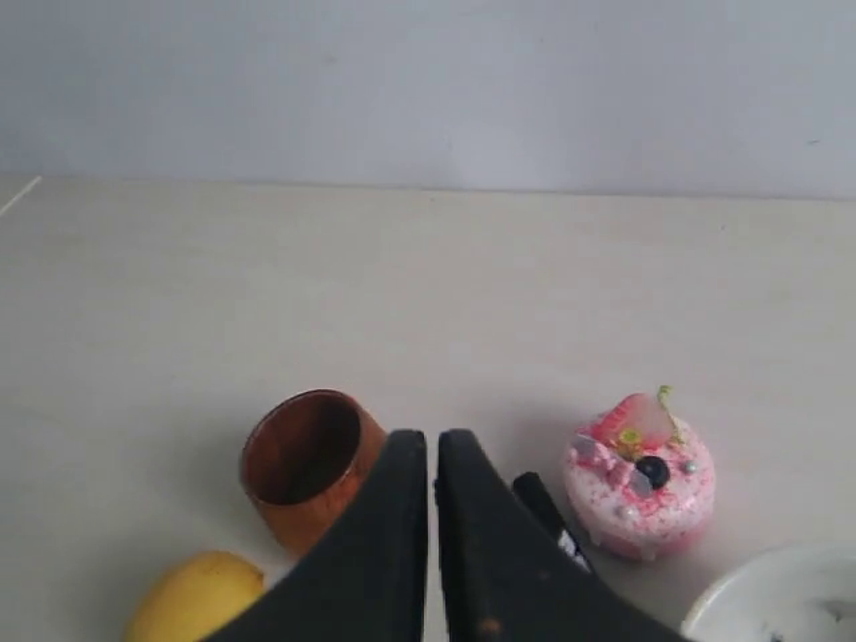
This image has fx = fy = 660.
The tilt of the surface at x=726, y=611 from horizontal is 69°.
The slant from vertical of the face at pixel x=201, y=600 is 71°.
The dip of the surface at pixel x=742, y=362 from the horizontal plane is 0°.
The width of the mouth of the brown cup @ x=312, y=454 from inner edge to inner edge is 6.4cm.
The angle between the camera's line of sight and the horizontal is 43°.
